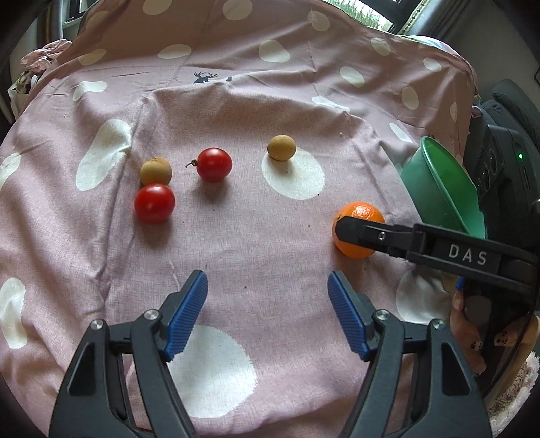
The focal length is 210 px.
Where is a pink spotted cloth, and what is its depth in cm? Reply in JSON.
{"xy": [171, 79], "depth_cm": 22.3}
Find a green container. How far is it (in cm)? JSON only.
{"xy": [441, 189], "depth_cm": 15.1}
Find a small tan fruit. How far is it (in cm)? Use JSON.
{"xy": [282, 146], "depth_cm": 18.9}
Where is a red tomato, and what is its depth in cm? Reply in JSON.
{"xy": [154, 199], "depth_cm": 12.2}
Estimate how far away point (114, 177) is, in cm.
10.9
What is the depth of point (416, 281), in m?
0.161
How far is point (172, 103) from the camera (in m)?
0.171
